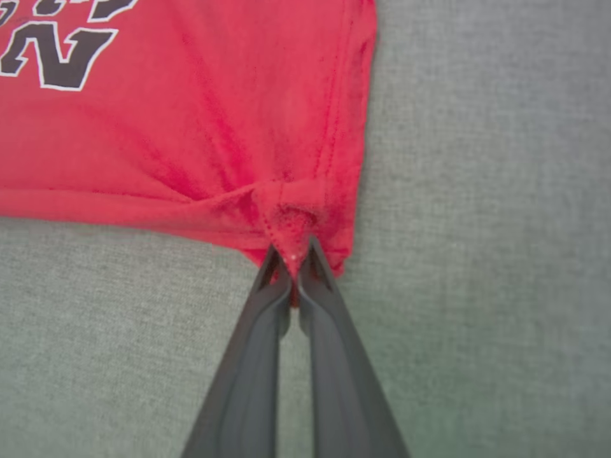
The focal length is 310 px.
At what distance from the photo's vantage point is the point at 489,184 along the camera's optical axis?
0.385 ft

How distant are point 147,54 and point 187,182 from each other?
76 millimetres

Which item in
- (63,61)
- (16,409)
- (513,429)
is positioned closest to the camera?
(513,429)

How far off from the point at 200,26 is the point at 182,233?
100 millimetres

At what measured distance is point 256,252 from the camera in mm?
115

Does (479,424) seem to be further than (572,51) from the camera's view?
No

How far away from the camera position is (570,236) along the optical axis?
0.362ft

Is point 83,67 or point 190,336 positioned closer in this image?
point 190,336

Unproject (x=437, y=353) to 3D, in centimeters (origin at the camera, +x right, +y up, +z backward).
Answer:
(4.5, -4.2, -10.7)

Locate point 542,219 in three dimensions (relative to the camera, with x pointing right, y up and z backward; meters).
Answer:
(0.084, 0.004, -0.113)

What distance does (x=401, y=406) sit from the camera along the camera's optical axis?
0.106 meters

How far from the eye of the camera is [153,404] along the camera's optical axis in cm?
11.7

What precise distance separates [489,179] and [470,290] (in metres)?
0.042

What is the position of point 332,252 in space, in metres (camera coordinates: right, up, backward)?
(0.009, -0.008, -0.111)

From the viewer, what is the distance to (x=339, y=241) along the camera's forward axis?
0.373ft

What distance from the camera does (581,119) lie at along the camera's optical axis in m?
0.120

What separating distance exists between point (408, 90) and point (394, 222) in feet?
0.190

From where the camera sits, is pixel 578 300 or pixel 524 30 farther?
pixel 524 30

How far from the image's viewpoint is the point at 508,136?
0.121 meters

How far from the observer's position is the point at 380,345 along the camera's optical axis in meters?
0.110

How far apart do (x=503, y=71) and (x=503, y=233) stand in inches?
2.75

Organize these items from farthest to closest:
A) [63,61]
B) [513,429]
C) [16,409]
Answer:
[63,61] → [16,409] → [513,429]

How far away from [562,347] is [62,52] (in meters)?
0.262
